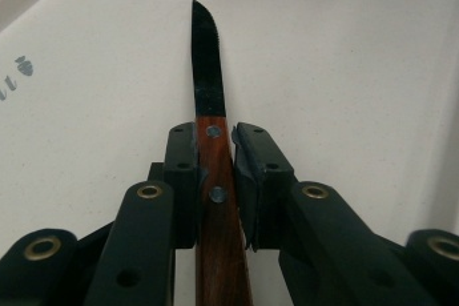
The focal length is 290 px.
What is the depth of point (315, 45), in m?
0.154
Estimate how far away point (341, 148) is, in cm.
12.4
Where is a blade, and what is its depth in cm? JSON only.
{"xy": [205, 56], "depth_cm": 14.7}
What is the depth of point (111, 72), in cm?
15.9
